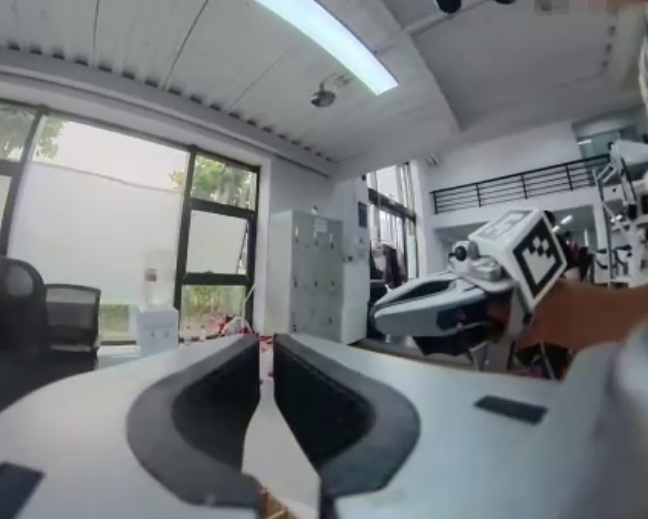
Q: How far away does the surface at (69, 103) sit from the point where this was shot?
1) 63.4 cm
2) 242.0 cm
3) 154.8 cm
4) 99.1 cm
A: 4
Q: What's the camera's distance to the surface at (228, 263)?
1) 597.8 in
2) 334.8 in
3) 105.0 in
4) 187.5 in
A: 3
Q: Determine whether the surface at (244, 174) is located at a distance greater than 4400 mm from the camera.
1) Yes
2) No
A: 2
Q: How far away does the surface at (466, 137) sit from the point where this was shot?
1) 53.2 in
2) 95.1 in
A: 2
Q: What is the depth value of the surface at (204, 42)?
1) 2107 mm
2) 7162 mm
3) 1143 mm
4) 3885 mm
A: 3
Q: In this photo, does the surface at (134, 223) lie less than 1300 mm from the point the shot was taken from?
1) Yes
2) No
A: 2
